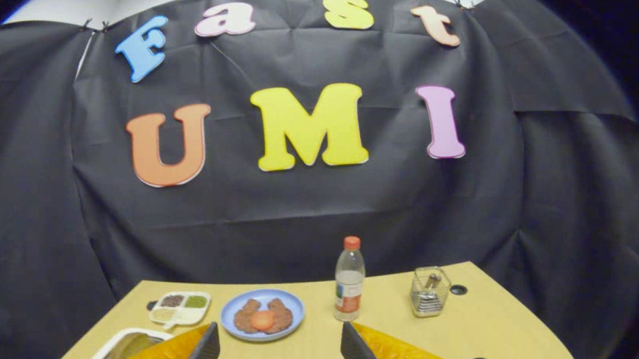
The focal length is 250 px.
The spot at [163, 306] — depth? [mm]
The distance between the lens and the spot at [163, 306] is 495mm.
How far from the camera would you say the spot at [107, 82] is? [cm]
The camera is separated from the spot at [107, 82] by 66.2cm.
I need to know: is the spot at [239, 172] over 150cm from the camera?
No.
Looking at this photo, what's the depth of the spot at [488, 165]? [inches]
Seen from the camera, the spot at [488, 165] lies at a depth of 32.8in.
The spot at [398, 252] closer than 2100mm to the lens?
Yes.
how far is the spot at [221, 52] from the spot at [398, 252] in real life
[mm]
The spot at [398, 252] and the spot at [221, 52] sit about 1047mm from each other.
